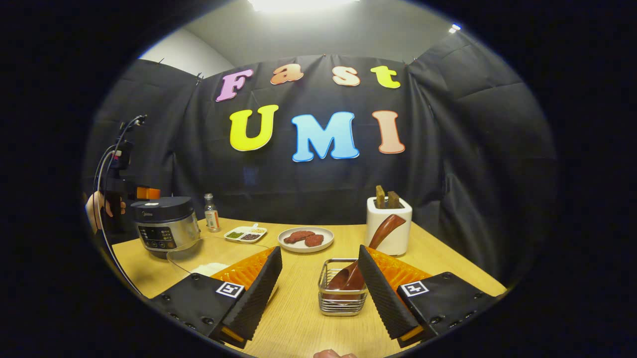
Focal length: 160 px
What depth does the camera see the small bottle at (211, 214) at? Tell me briefly. Answer: 23.1 inches from the camera.
Which of these two is further from the camera: the surface at (254, 146), the white holder at (398, 243)? Tell me briefly. Answer: The surface at (254, 146), it's more distant.
Is the distance from the camera to the surface at (262, 171) greater than the distance to the surface at (390, 238)? Answer: yes
Need the closer of the surface at (336, 91) and the surface at (205, 259) to the camera. Tell me briefly. Answer: The surface at (205, 259) sits closer.
Guess how far the surface at (383, 188) is from the lens. Tell me briefly. Answer: 33.3 inches from the camera.
Camera-to-surface at (401, 235) range? Tell me briefly. Answer: It's about 14.5 inches away.
How far is the surface at (254, 146) located from the small bottle at (211, 214)? Tell me briefly. Answer: Looks like 18.6 inches.
